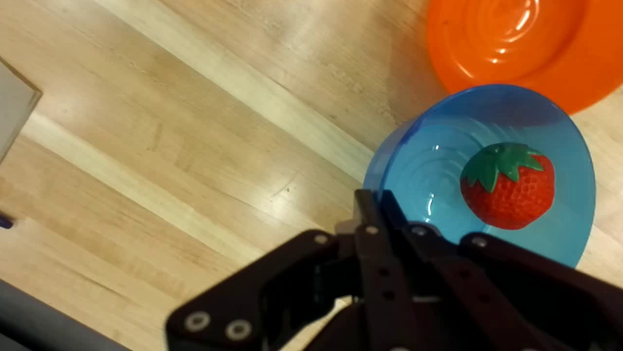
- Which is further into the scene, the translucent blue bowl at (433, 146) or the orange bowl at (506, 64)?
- the orange bowl
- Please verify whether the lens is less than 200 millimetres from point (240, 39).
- no
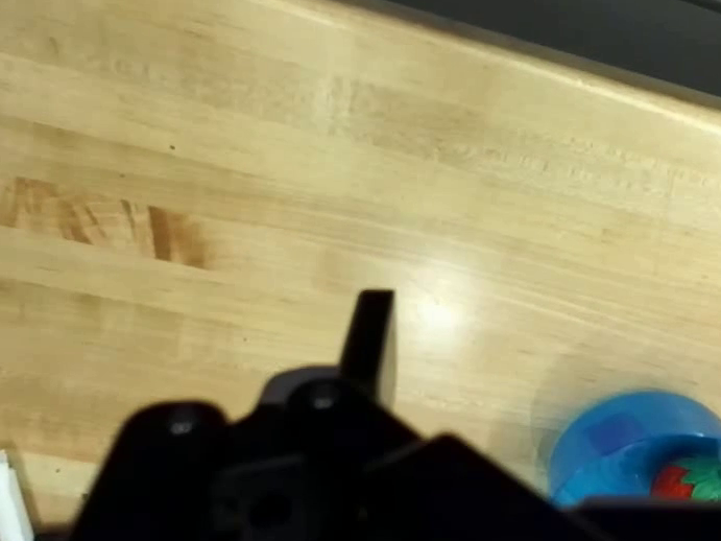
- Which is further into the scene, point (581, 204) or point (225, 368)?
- point (225, 368)
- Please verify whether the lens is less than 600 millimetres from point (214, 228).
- yes
